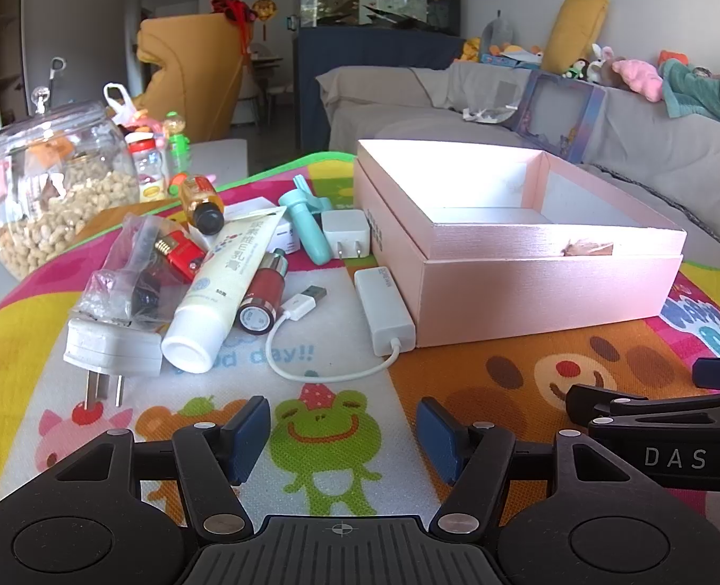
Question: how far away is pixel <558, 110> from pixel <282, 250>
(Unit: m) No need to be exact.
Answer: approx. 1.25 m

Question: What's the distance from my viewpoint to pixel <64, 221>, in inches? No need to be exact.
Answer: approx. 17 in

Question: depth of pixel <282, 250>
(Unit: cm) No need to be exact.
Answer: approx. 27 cm

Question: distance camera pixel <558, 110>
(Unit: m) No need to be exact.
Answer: approx. 1.11 m

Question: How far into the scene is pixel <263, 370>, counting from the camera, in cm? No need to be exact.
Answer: approx. 19 cm

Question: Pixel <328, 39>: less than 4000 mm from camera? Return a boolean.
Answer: true

